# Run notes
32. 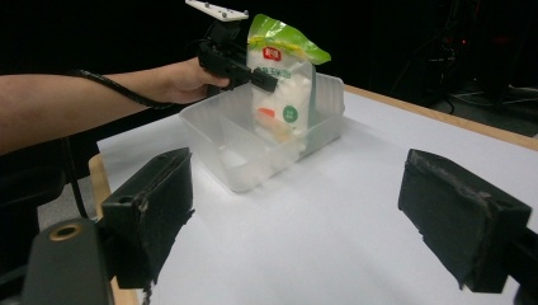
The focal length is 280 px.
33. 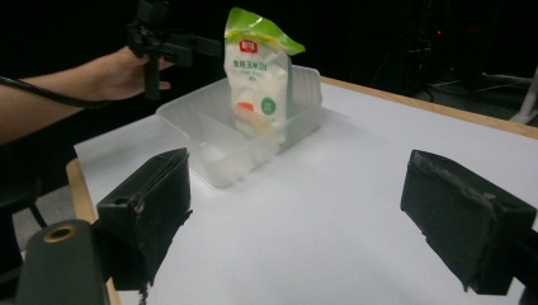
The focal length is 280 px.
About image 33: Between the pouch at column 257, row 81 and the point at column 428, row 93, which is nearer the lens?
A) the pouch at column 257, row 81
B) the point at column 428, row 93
A
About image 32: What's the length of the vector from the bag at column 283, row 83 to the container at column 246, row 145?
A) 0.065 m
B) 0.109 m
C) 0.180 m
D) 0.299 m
B
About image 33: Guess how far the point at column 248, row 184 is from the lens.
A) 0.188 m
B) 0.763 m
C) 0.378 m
C
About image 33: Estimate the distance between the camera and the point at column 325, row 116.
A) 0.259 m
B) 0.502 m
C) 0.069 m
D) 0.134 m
B
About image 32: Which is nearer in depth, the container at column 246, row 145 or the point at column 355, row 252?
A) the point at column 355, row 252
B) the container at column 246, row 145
A
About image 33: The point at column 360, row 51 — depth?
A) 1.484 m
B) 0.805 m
A
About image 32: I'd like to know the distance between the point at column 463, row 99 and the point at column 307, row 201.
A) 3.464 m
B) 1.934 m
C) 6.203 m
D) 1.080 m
B
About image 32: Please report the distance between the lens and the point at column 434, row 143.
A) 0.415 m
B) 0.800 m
A
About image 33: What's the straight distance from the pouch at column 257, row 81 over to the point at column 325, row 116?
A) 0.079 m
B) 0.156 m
B
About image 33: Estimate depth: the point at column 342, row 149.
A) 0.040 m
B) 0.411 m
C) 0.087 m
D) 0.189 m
B
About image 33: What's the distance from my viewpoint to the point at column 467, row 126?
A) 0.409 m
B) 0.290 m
A
